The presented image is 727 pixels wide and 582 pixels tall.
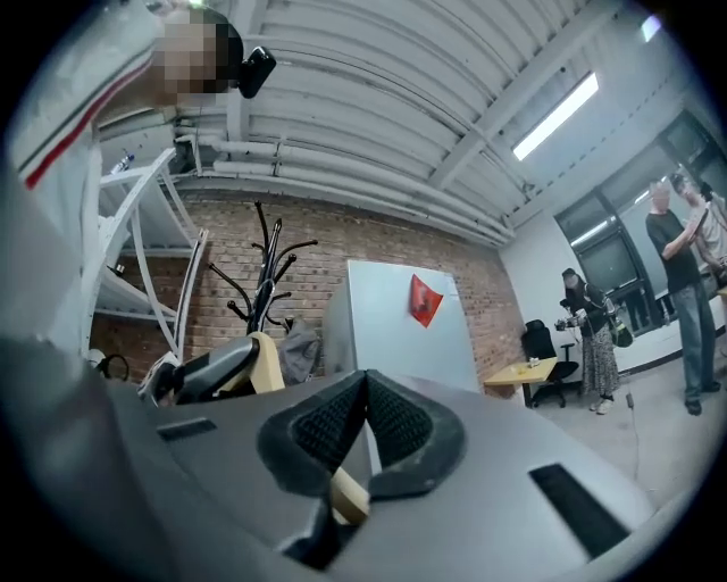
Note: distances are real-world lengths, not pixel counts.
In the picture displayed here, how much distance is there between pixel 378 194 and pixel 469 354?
1.425 meters

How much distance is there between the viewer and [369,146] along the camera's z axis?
4.387ft

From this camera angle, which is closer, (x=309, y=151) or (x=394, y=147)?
(x=309, y=151)

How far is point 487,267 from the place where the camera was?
221.2 cm

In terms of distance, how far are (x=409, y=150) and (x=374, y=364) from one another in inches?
73.37

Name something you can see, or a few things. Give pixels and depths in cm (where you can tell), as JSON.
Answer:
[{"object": "hanger", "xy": [347, 496]}, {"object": "rack", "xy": [265, 277], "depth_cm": 54.0}]

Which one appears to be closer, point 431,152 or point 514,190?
point 431,152

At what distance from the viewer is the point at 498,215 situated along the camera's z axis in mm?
2263

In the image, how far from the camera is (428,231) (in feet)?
6.312

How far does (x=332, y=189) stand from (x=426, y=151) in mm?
1042

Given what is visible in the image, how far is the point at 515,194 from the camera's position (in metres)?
1.849

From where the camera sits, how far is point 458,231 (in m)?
2.065

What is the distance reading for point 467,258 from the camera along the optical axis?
6.725 ft

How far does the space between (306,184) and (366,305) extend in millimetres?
1219

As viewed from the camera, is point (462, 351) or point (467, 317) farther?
point (467, 317)

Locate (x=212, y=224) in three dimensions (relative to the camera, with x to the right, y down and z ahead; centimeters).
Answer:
(-113.4, -47.4, 99.7)

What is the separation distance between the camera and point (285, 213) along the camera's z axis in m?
1.274

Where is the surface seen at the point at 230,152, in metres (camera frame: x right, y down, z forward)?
(-1.091, -1.095, 0.961)
